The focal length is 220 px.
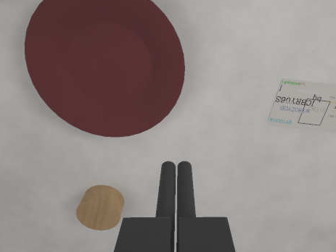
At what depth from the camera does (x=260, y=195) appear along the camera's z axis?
287 millimetres

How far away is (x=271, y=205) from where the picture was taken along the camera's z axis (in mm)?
294

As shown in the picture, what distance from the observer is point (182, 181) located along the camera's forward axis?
109 mm

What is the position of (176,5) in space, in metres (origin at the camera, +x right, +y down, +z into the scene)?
(0.008, -0.106, 0.185)

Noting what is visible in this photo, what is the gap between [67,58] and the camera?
206 millimetres

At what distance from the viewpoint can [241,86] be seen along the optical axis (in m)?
0.218

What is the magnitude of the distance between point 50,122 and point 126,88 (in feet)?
0.314

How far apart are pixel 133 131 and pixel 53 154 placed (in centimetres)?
10.9

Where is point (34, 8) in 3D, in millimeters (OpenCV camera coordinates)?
(-116, -103, 192)

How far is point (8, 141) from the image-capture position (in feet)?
0.850

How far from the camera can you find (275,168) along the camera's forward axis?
0.871ft

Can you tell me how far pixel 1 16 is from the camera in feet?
0.643

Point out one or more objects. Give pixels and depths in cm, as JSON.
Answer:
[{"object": "cylinder", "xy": [100, 208], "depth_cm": 27.2}, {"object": "plate", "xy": [105, 58], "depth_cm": 20.6}]
